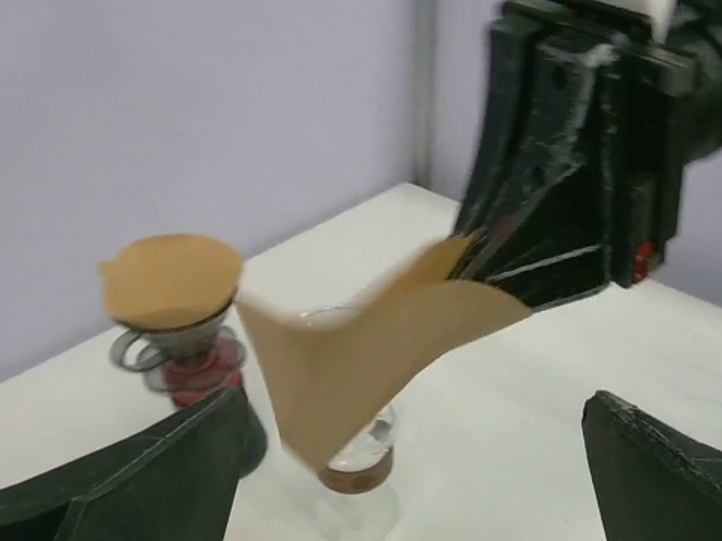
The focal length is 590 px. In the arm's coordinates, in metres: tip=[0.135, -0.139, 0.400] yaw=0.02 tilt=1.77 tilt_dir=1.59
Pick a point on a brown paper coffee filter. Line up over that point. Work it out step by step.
Brown paper coffee filter: at (166, 281)
Spot straight below the gripper: below the picture
Offset right in the picture ≈ -0.206 m
Offset up in the picture ≈ 0.290 m
Picture right, in the arm's axes = (cos(yaw), sin(yaw)) = (cos(0.02), sin(0.02)) = (1.000, 0.020)
Picture up, in the arm's axes = (-sin(yaw), cos(yaw)) = (-0.020, 1.000)
Move = offset right × picture right + offset up × picture up = -0.206 × (1.000, 0.020) + 0.290 × (-0.020, 1.000) = (-0.212, 0.286) m
New position = tip + move = (0.135, -0.139) + (-0.212, 0.286) = (-0.077, 0.147) m
Distance to move = √((-0.212)² + 0.286²) = 0.356 m
Lined up to begin with (within 0.02 m)? 0.356 ≥ 0.02, so no
